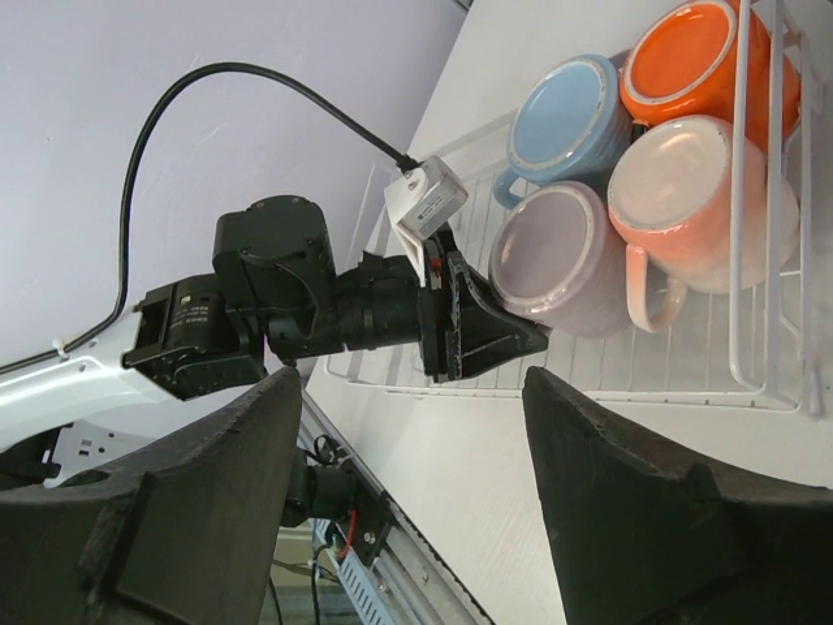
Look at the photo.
Q: lateral offset of the orange cup seen at column 678, row 72 from the end effector's fingertips. Report lengths in m. right: 0.165 metres
Straight-line distance, gripper fingertips to the light blue mug seen at column 570, row 126 (m)? approx. 0.292 metres
Estimate the distance from the fingertips to the rack seen at column 736, row 348. Report lengths in m. approx. 0.170 metres
In gripper-forward terms, how far away is the orange cup seen at column 678, row 72 from the tips (m)? approx. 0.233 metres
